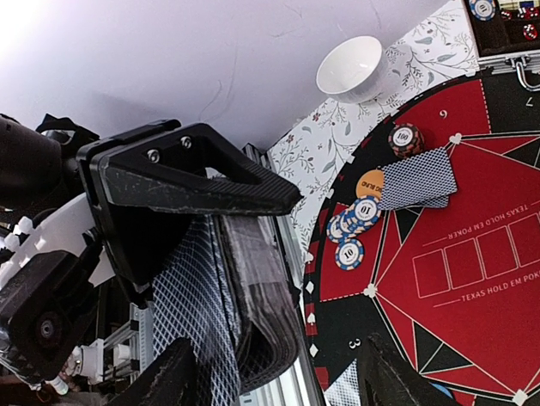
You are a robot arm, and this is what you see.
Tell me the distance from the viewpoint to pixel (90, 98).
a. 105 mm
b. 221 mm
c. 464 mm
c. 464 mm
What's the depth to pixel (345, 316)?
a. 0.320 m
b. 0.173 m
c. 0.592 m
a. 0.320 m
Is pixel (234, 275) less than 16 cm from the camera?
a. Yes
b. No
a. Yes
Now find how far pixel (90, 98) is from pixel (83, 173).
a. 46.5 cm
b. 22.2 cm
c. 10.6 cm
a. 46.5 cm
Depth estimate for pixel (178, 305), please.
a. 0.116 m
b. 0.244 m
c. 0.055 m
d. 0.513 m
a. 0.116 m
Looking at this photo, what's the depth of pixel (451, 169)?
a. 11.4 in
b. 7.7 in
a. 11.4 in
